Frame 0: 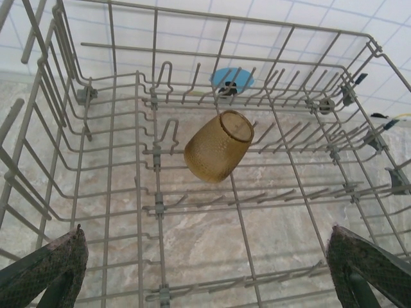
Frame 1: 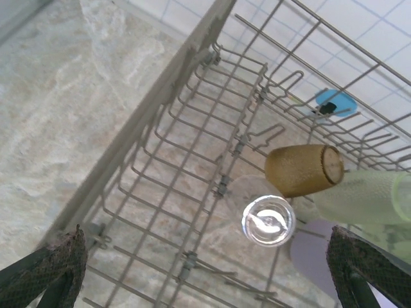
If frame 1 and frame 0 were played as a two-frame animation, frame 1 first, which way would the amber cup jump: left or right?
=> Left
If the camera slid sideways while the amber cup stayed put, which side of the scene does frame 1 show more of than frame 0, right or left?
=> Left
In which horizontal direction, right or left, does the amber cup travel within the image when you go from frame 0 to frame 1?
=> Right
